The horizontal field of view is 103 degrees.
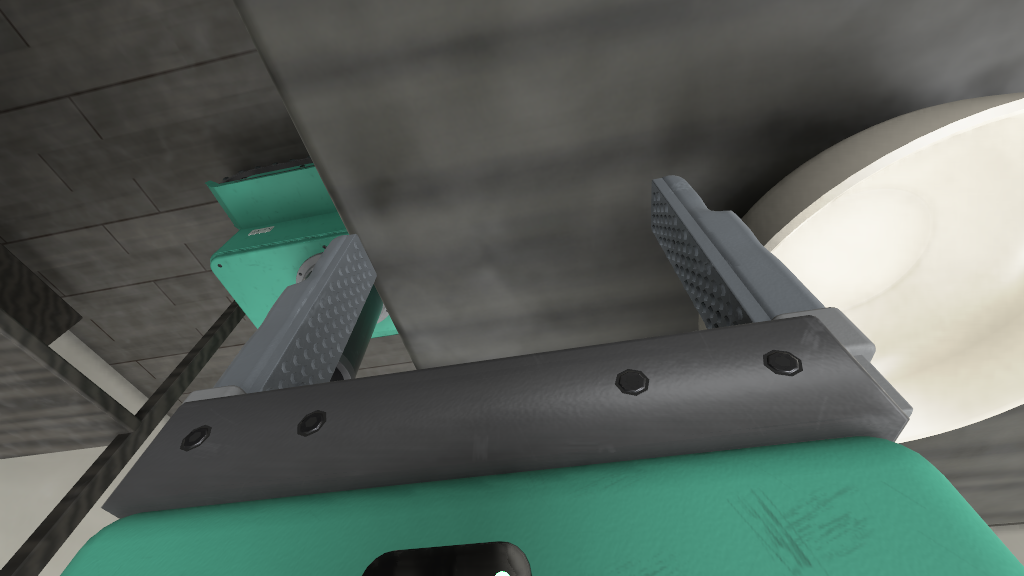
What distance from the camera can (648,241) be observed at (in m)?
0.17

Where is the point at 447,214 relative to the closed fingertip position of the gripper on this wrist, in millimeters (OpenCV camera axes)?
(-23, -9, 16)

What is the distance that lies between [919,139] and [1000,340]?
13.5cm

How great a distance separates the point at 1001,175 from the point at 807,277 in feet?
0.21

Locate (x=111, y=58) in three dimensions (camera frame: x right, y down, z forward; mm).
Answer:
(-788, -452, 800)

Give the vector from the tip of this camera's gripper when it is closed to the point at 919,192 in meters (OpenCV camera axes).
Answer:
(0.157, -0.015, 0.003)

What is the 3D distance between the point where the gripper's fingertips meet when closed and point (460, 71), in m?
0.06

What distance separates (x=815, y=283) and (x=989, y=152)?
0.07m

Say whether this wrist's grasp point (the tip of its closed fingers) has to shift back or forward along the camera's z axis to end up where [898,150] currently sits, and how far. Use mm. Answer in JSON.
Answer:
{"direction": "back", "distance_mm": 50}

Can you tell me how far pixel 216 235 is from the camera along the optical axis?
1.04 m

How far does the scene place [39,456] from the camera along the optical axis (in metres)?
1.13

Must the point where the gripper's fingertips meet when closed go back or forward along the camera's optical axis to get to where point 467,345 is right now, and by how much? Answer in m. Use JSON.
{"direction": "forward", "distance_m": 0.062}

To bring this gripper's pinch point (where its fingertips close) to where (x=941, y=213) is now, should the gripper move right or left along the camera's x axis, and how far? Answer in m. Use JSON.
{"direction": "right", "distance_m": 0.170}

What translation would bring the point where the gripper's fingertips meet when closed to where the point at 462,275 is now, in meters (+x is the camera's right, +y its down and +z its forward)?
(-0.020, 0.016, 0.035)

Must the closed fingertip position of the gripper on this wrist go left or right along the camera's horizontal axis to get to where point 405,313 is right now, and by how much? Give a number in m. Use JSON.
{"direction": "left", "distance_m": 0.049}

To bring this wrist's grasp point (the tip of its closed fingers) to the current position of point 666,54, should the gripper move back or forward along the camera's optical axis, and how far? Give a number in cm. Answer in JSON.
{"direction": "back", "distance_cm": 1.9}

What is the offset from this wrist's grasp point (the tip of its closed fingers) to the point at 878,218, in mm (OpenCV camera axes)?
(148, -6, 10)

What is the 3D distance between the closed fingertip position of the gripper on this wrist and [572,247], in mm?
39

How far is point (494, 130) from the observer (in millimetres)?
147

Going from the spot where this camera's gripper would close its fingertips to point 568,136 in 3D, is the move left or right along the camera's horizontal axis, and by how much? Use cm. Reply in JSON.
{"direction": "right", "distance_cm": 2.4}
